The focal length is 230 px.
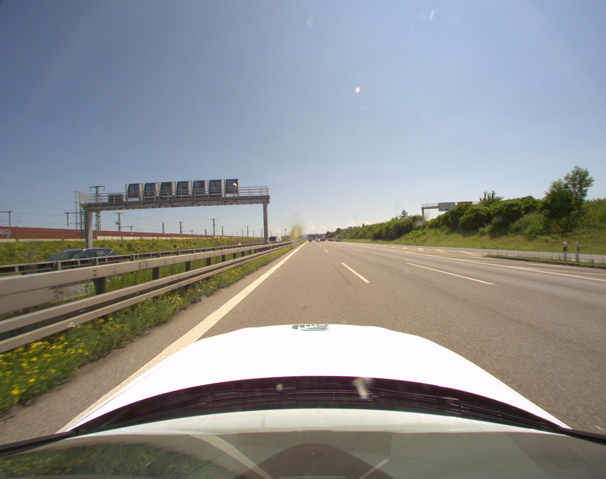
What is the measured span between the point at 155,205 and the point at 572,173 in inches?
1814

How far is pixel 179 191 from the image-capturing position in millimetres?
25961

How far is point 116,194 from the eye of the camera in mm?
25924

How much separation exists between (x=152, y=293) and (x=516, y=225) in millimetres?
38985

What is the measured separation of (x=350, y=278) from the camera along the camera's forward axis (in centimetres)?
833

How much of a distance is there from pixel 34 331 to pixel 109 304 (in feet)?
3.08

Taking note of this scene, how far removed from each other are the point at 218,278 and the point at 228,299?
1.78 meters

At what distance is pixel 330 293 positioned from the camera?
609 cm

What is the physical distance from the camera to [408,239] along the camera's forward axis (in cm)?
5325

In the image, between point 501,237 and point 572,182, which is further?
point 501,237

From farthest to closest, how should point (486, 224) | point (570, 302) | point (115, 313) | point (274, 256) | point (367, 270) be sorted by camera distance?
point (486, 224) → point (274, 256) → point (367, 270) → point (570, 302) → point (115, 313)

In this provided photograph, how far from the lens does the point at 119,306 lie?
3650mm

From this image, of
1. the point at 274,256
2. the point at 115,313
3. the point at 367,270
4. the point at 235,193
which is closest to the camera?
the point at 115,313

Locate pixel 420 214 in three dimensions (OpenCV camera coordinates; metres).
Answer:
(30.15, -6.15, 60.29)

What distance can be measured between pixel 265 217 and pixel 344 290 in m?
19.6

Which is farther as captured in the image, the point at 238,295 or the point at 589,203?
the point at 589,203

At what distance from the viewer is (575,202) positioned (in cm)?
2518

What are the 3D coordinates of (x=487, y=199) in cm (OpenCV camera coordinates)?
(3149, -661, 3964)

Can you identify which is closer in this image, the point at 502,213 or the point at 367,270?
the point at 367,270

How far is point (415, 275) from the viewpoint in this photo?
8759 millimetres

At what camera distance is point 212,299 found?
5754 mm

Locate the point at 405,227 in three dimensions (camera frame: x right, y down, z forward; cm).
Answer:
(2596, -282, 5998)

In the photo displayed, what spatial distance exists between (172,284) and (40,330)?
250cm
